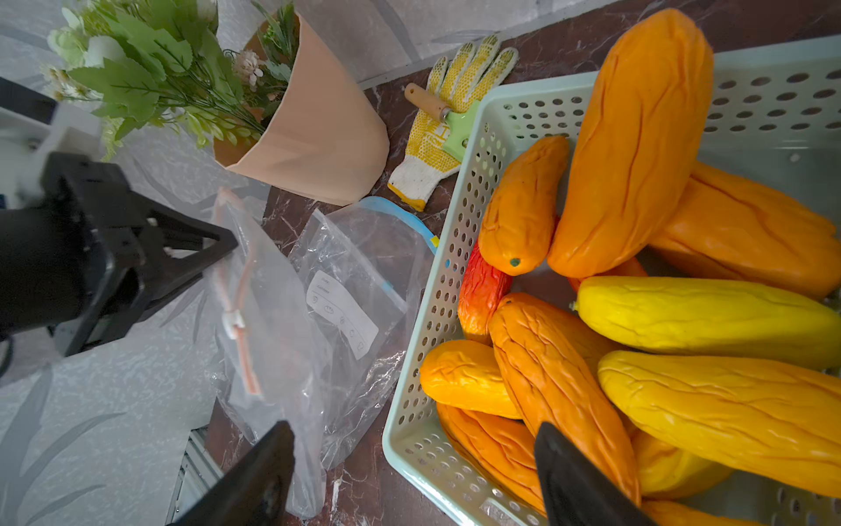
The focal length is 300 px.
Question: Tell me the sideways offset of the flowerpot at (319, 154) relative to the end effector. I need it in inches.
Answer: left 4.6 inches

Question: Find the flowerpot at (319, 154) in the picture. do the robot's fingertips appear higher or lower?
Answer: lower

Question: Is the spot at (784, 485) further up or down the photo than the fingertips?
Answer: down

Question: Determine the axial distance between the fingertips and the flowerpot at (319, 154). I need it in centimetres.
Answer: about 32.5 centimetres

